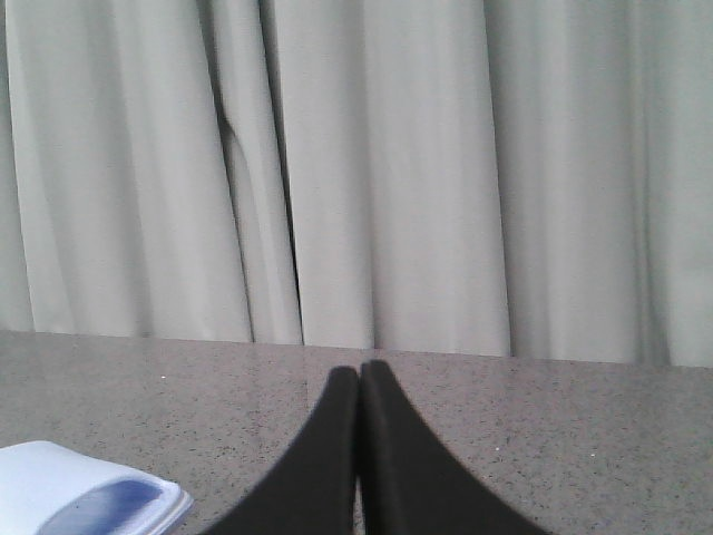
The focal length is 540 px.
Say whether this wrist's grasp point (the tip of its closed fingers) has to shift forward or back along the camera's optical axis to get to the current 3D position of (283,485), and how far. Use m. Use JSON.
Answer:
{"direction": "back", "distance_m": 0.046}

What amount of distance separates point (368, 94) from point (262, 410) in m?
0.380

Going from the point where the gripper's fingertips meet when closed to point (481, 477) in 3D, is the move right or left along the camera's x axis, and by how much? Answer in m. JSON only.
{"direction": "right", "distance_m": 0.091}

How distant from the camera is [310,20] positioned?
0.633 meters

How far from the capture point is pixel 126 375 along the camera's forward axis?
656 mm

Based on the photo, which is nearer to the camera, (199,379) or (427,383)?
(427,383)

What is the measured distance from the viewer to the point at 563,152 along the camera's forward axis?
1.931 ft

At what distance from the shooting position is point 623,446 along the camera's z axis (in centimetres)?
44.7

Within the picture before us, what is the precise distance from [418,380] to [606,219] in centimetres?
26.9

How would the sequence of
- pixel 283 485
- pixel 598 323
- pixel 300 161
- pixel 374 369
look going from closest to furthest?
pixel 283 485, pixel 374 369, pixel 598 323, pixel 300 161

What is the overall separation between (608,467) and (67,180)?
739mm

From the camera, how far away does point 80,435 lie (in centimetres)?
51.6

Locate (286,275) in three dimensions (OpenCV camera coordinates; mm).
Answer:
(-96, 26, 710)

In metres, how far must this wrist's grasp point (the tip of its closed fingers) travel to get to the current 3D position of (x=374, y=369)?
0.013

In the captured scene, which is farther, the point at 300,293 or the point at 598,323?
the point at 300,293

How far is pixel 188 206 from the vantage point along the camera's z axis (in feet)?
2.395

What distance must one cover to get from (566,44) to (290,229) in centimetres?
38.2

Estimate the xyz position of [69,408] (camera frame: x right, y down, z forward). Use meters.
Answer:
(-0.304, 0.160, 0.575)

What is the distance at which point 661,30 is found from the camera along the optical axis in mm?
556

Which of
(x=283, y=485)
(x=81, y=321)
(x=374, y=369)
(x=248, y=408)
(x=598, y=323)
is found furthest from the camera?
(x=81, y=321)

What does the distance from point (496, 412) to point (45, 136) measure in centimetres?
68.4

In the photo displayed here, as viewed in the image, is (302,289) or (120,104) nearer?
(302,289)

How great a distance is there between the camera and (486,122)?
60.9 centimetres

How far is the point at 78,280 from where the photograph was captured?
2.617 ft

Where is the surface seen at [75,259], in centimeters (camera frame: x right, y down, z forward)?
(-41.0, 0.5, 79.0)

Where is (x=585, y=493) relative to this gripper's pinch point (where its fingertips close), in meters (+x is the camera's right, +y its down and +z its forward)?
(0.159, 0.137, 0.274)

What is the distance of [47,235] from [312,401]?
1.622 ft
